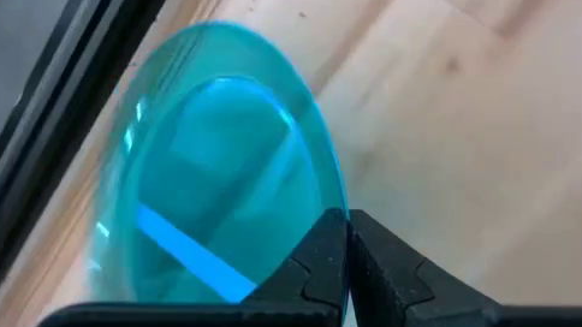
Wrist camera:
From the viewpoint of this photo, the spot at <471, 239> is 13.3 cm away.
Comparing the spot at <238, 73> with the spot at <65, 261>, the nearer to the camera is the spot at <238, 73>.
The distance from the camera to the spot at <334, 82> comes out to 15.5 cm.
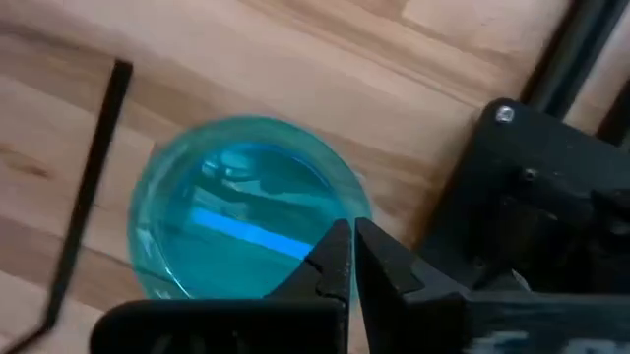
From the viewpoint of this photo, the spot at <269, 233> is 21.0 cm away.
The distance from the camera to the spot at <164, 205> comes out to 21.0 cm.
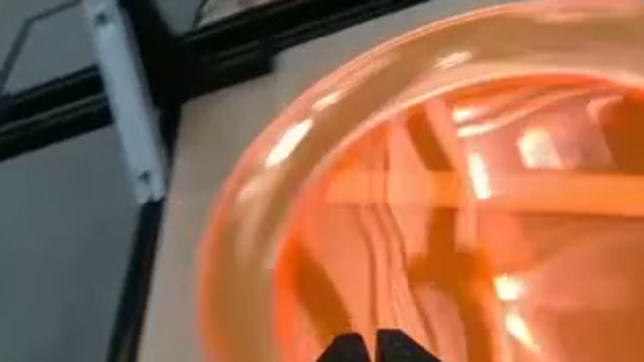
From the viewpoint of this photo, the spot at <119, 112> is 49.7 cm away.
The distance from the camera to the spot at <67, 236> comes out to 193.2 cm.
